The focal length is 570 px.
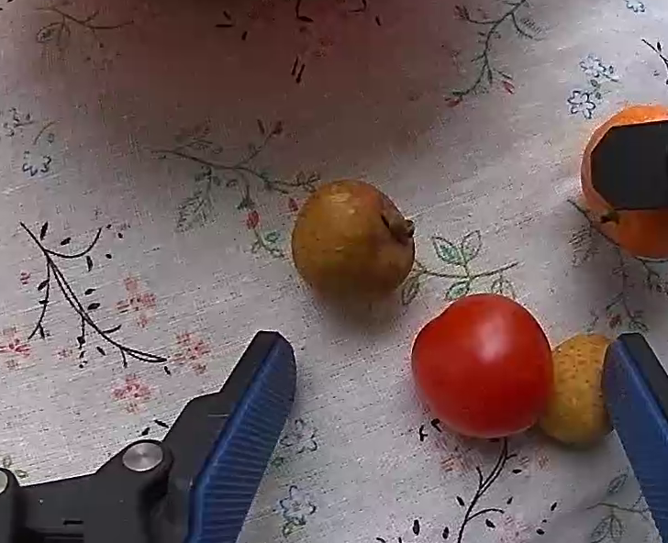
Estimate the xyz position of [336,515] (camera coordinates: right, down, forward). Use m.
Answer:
(-0.002, 0.058, 0.126)

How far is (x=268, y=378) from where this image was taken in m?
0.11

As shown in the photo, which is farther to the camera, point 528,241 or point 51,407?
point 528,241

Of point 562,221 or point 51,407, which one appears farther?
point 562,221

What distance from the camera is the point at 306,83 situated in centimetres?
14.7

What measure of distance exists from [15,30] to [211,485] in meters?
0.14

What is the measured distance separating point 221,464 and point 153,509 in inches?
0.54

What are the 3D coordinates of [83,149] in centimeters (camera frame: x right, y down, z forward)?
(-6.7, -2.9, 13.7)

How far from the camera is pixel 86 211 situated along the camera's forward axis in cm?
13.4

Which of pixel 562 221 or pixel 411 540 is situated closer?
pixel 411 540

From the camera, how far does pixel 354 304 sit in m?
0.14

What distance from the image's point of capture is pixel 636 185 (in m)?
0.10

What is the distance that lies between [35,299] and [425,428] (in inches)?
3.97

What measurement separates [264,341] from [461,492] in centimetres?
6.1

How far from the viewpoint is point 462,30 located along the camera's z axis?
15.6 centimetres

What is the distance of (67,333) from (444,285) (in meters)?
0.10

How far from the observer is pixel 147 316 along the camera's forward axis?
13.1cm

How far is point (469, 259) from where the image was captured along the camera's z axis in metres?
0.14

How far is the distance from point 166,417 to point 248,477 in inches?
1.60

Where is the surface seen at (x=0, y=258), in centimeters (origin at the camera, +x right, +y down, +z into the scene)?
(-8.7, 0.0, 12.8)

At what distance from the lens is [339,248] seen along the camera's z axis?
11.6 centimetres
